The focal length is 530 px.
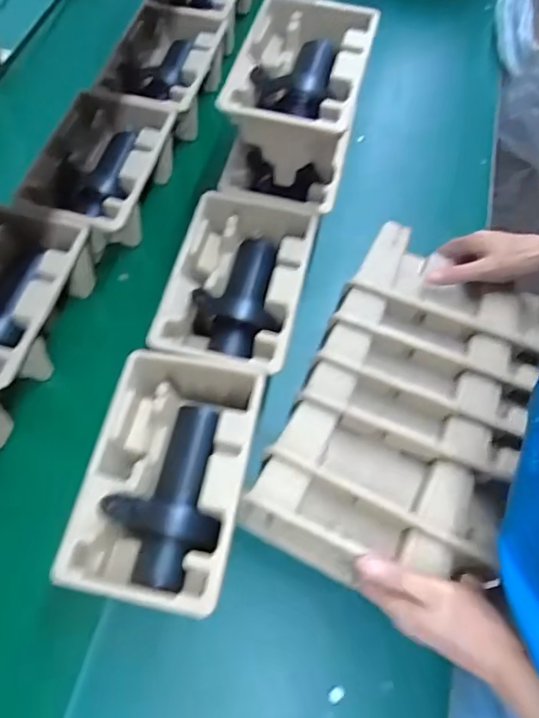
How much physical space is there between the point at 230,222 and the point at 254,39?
231 mm

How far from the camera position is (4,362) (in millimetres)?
553

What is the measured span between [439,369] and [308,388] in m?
0.14

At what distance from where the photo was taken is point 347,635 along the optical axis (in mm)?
556

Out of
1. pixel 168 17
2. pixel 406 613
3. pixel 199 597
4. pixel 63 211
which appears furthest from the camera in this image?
pixel 168 17

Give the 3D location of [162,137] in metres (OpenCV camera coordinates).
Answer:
(-0.148, -0.304, 0.704)

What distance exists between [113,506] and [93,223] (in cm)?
33.6

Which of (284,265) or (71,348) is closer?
(284,265)

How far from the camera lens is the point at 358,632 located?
55.6 cm

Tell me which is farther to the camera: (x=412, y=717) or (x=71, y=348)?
(x=71, y=348)

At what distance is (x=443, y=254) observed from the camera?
2.061ft

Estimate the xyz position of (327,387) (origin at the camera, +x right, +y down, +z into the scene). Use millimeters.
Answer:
(55, 26, 507)

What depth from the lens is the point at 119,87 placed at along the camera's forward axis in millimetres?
758

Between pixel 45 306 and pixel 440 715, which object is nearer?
pixel 440 715

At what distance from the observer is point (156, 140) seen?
699 mm

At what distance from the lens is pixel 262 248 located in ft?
2.13

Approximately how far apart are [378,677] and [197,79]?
0.79 m

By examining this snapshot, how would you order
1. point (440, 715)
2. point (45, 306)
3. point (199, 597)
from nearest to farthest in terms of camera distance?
point (199, 597) < point (440, 715) < point (45, 306)

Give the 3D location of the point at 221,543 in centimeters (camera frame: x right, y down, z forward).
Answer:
(-4.3, 16.0, 46.6)

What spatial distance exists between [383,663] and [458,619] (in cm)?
18.2

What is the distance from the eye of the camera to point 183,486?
0.52 metres

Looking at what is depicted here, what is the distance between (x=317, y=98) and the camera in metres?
0.61

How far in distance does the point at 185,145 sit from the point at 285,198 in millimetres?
267
